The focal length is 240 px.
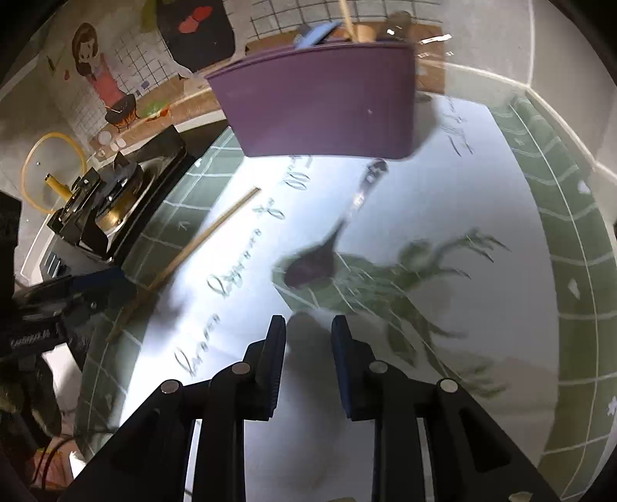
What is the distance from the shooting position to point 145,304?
0.566ft

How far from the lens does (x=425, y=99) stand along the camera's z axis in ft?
0.796

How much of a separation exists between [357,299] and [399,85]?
15.4cm

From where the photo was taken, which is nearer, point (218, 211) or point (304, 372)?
point (304, 372)

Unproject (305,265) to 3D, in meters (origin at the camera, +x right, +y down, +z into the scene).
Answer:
(-0.001, 0.002, 0.156)

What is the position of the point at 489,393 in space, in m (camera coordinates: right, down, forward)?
(0.100, 0.072, 0.086)

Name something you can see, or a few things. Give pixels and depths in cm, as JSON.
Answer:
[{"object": "spoon", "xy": [327, 251], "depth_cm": 15.8}]

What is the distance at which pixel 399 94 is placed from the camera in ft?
0.439

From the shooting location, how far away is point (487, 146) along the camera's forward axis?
0.177 m

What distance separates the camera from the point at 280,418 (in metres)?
0.110

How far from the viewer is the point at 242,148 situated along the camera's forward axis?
23.2 cm

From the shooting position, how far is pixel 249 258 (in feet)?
0.559

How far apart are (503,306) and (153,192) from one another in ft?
1.241

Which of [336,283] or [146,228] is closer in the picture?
[336,283]

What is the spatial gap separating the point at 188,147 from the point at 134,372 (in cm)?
32.3

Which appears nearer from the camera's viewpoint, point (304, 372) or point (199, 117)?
point (304, 372)

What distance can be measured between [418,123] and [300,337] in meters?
0.253

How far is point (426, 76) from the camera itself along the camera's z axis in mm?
232
